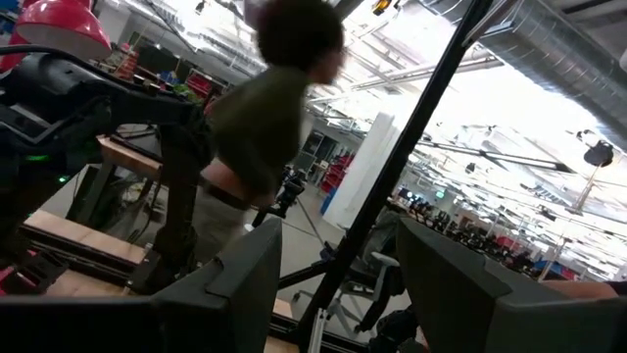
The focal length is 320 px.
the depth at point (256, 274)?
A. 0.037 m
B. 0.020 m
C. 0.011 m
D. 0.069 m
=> D
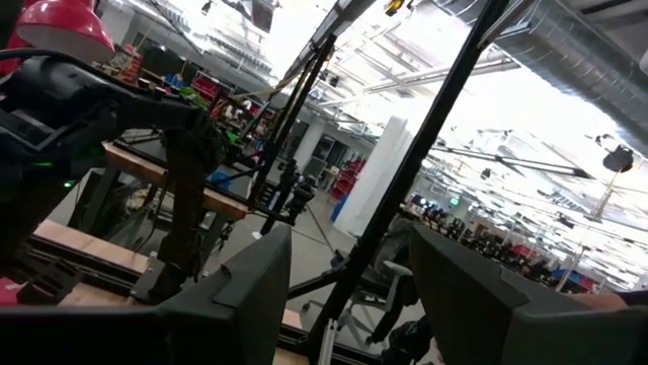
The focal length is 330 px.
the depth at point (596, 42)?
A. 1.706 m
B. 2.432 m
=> B
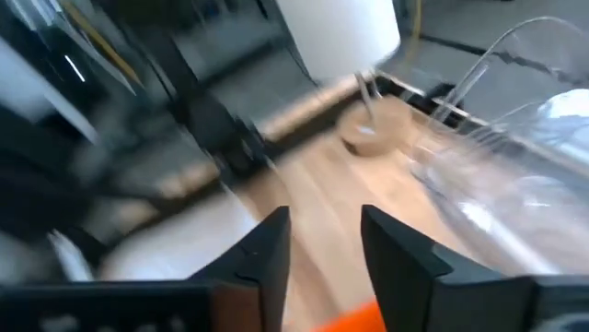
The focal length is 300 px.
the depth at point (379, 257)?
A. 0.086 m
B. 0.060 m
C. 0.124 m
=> A
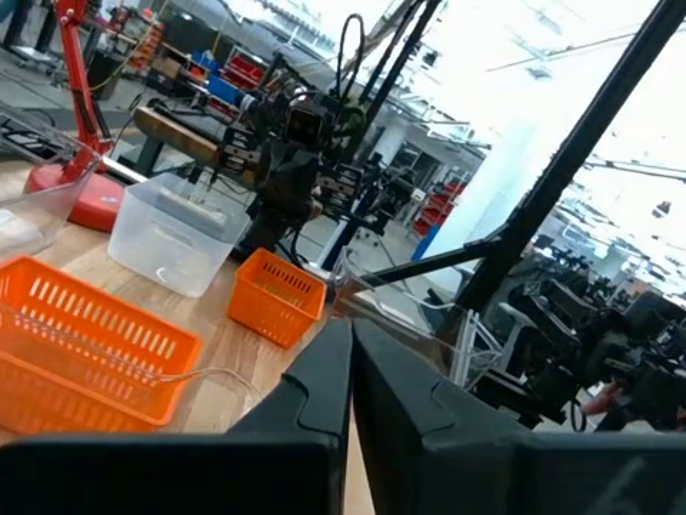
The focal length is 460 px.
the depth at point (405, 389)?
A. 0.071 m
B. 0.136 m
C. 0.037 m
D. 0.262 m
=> A
